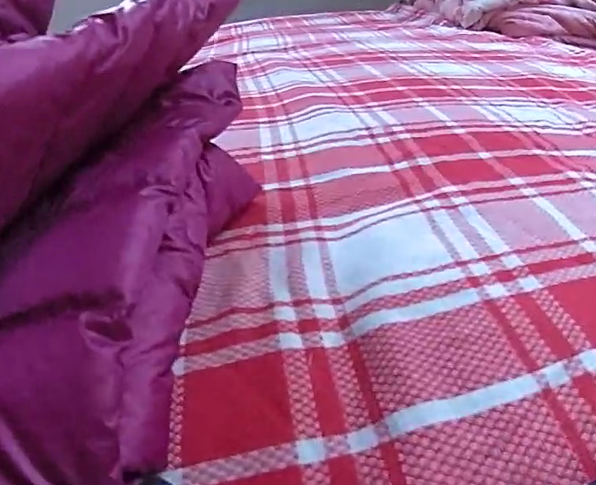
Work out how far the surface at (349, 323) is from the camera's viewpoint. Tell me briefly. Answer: Estimated at 155 mm.
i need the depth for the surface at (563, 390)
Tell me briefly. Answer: About 115 mm from the camera.
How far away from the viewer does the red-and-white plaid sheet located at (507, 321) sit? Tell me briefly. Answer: About 143 mm from the camera.
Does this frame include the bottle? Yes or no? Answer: No.
